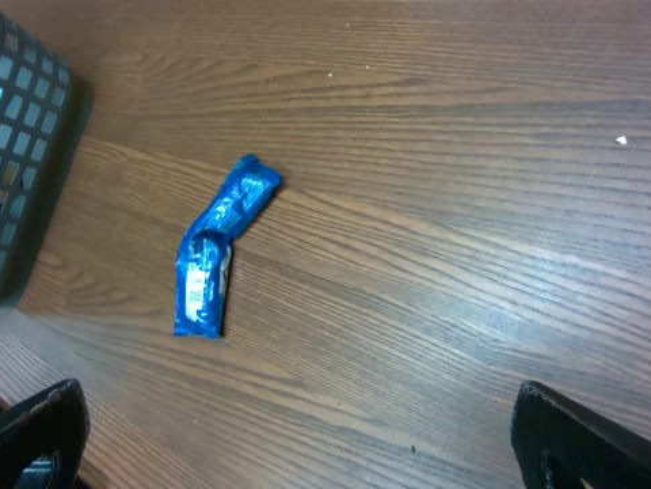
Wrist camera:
The blue packet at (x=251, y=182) is on the left or the right of the end effector?
[a] left [b] right
a
How far is it, along the gripper's heading, from the fingertips to the blue packet?
[a] 48.1 centimeters [b] 15.4 centimeters [c] 22.5 centimeters [d] 32.9 centimeters
d
